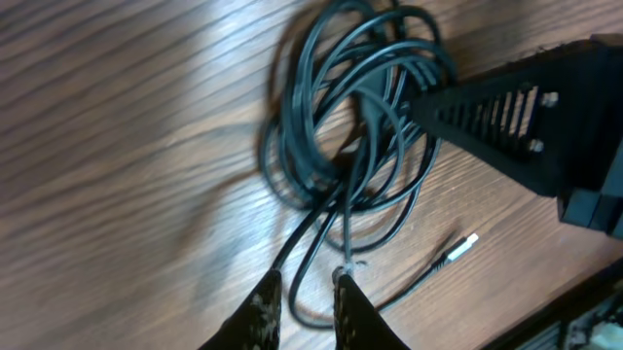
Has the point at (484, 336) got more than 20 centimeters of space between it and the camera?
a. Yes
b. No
a.
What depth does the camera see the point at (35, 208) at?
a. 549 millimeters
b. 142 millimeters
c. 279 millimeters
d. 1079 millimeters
b.
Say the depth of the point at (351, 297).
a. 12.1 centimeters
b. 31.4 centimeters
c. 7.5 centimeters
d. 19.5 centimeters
c.
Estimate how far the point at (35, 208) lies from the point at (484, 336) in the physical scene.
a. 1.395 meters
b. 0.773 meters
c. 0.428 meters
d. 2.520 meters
c.
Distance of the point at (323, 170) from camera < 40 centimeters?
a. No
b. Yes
b.
